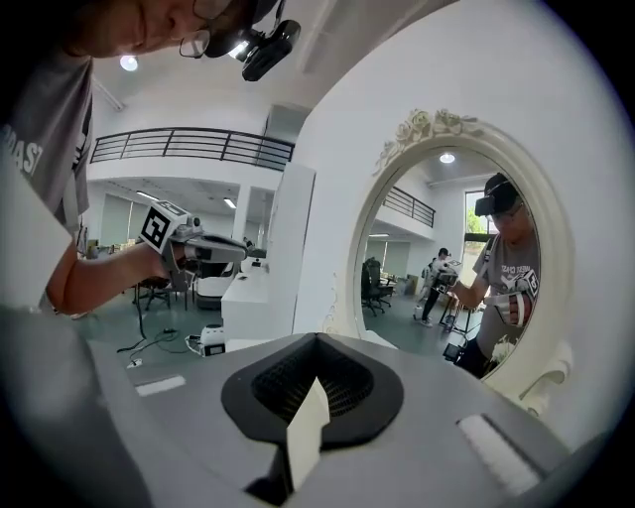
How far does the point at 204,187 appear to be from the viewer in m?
2.95

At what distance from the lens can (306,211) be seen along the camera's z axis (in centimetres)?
122.4

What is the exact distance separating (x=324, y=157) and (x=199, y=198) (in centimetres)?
456.8

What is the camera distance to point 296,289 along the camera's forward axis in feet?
4.19

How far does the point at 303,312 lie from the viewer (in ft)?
3.55

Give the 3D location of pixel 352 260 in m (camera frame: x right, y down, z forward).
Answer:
(0.125, 0.017, 0.509)

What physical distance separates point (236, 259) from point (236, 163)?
3558 millimetres

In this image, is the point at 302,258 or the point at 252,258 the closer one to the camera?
the point at 302,258

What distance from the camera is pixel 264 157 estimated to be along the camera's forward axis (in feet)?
9.86

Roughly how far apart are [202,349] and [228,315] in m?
0.70

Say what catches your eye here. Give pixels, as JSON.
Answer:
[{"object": "railed balcony", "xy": [190, 146]}]

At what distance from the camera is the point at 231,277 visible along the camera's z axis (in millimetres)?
2397

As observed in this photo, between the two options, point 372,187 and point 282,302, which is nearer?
point 372,187

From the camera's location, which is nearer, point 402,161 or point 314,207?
point 402,161

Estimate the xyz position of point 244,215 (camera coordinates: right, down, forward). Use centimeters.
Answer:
(-150.0, -83.1, 290.5)

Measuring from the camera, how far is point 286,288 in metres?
1.25

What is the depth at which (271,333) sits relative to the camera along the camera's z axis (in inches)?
48.65

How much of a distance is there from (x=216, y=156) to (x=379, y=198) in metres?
3.83
